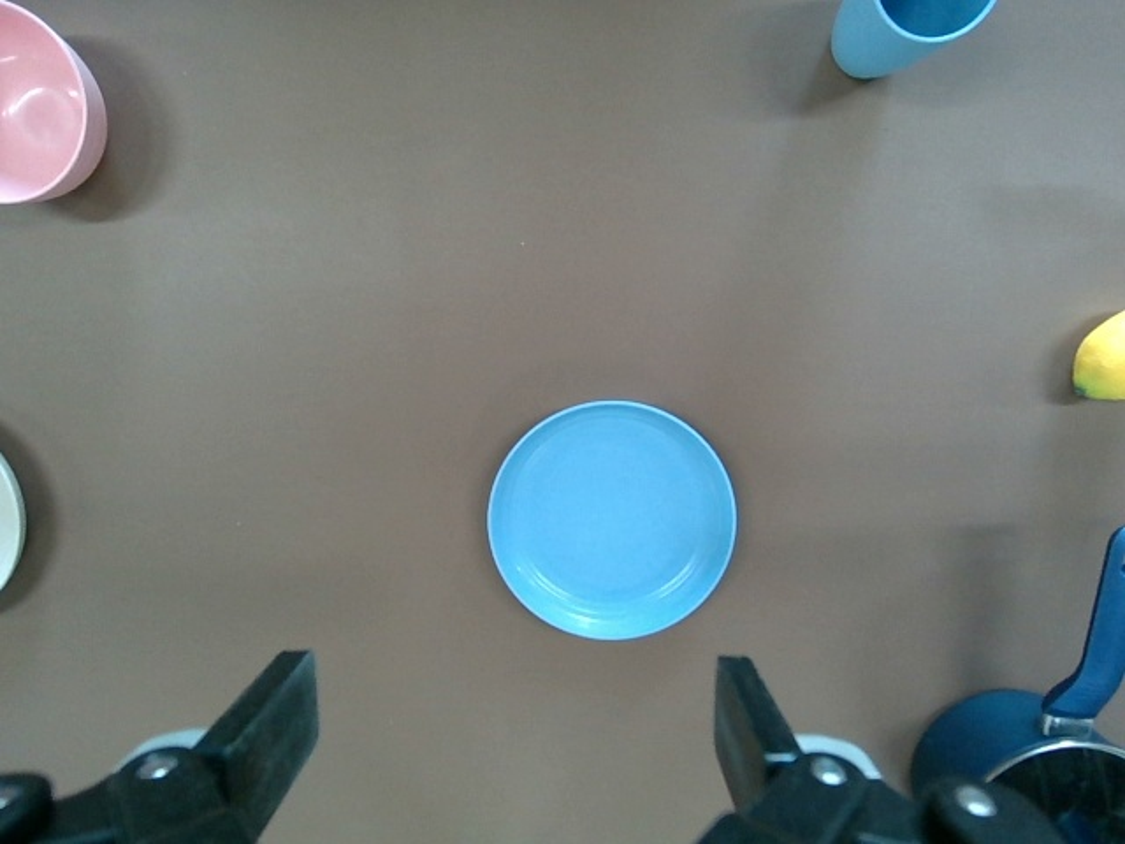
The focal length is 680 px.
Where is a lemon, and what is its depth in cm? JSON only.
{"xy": [1099, 359], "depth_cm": 51.0}
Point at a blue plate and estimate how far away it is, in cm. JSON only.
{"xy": [610, 505], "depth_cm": 56.3}
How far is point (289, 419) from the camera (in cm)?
56.2
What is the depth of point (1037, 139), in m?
0.515
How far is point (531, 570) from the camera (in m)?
0.569
